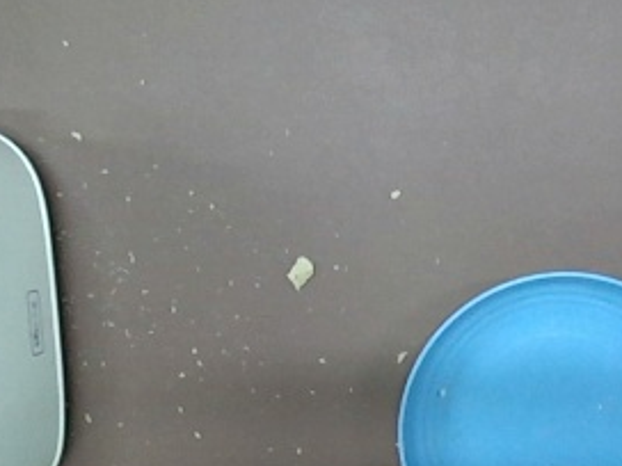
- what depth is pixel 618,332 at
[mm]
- About 516 mm
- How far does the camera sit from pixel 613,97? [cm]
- About 51.8 cm
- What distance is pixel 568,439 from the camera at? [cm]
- About 52.8 cm
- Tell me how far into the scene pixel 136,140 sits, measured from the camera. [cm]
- About 56.7 cm
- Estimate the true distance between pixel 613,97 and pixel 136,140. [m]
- About 0.289 m
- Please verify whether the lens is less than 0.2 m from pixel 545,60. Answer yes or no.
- No
